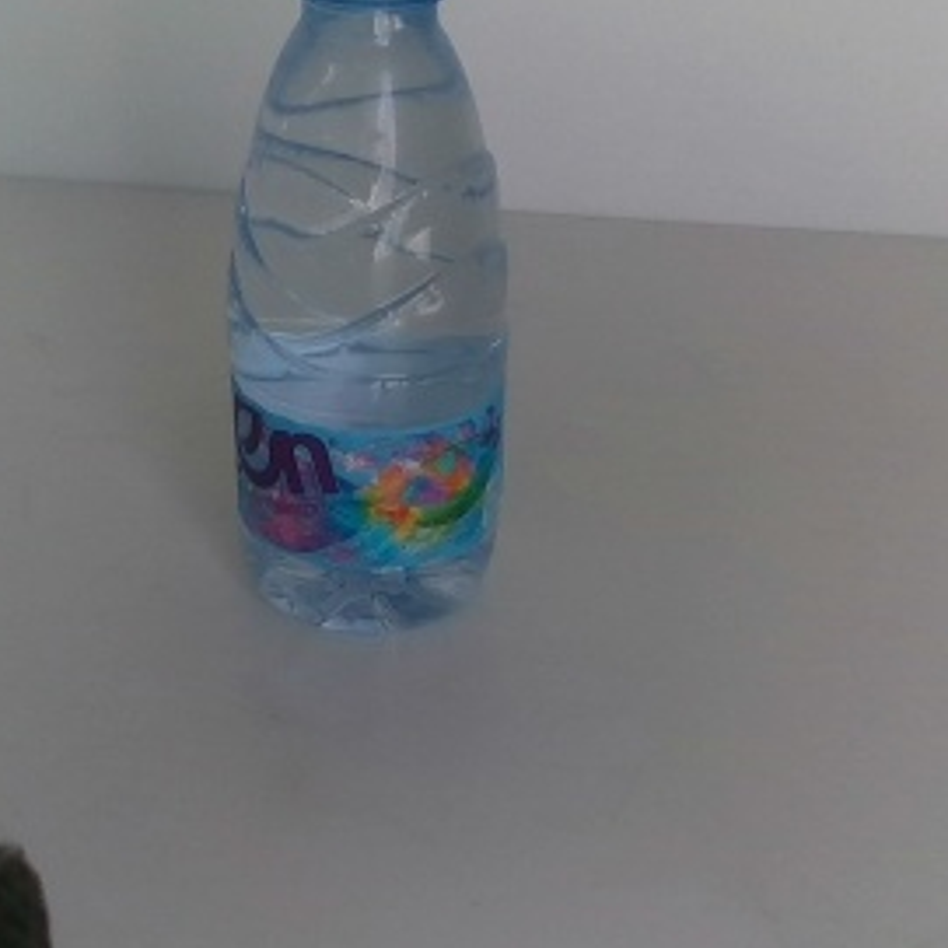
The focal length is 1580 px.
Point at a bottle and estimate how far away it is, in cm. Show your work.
Position in the image: (365, 260)
Edges: (232, 265), (505, 265)
Size in the image = 505 - 232 = 273 px
Actual size ≈ 6.2 cm
Depth = focal length · actual size / size in the image = 1580 · 6.2 / 273 = 35.9 cm
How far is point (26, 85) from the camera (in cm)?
61.2
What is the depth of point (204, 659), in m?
0.380
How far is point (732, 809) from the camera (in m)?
0.341
